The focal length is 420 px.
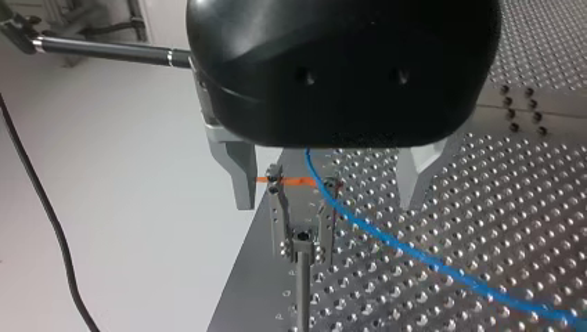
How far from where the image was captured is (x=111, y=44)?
725 millimetres

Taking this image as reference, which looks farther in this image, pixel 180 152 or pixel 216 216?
pixel 180 152

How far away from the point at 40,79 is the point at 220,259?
144.8 cm

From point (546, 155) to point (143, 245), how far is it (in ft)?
3.73

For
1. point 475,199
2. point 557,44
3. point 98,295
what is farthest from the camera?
point 98,295

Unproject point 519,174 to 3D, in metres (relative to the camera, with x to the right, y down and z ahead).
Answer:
(0.226, -0.004, 0.432)

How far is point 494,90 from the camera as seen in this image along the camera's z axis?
1.831ft

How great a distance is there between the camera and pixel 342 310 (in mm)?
319

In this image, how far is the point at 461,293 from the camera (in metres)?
0.33

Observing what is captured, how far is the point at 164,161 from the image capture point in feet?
5.22

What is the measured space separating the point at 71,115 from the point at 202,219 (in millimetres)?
884

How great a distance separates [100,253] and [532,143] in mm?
1194

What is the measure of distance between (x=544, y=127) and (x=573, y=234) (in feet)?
0.55

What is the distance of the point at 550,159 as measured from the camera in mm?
451

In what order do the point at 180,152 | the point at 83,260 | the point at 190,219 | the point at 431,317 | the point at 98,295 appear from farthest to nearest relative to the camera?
1. the point at 180,152
2. the point at 190,219
3. the point at 83,260
4. the point at 98,295
5. the point at 431,317

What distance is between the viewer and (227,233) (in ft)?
4.38

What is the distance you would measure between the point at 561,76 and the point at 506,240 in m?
0.34

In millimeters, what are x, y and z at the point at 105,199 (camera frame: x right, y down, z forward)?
(-655, 71, 1437)

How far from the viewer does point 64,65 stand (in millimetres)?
2123

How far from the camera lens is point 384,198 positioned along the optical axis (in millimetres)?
408

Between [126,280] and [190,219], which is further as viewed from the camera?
[190,219]

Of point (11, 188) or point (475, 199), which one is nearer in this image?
point (475, 199)

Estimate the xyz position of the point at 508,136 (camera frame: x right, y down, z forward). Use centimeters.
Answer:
(24.0, -4.9, 48.2)
